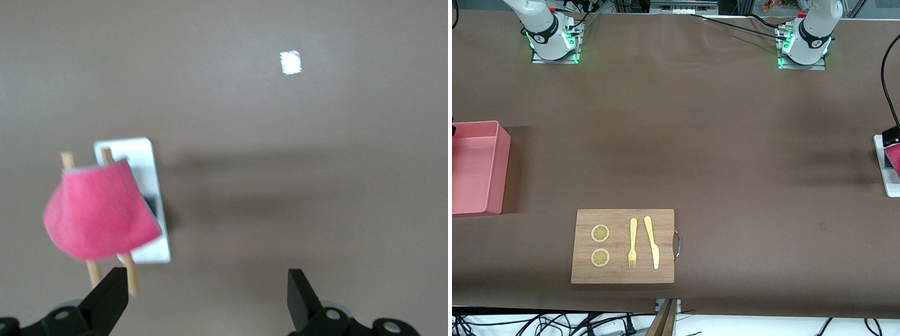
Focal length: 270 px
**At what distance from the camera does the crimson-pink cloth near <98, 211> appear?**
0.371 m

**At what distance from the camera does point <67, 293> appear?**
0.587 m

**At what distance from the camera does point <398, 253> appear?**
0.483 m

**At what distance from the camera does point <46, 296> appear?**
0.595 m

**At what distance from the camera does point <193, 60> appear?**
0.441 m

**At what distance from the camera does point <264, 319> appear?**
0.547 m

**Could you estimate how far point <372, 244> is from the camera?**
0.484 m

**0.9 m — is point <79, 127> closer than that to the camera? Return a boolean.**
true

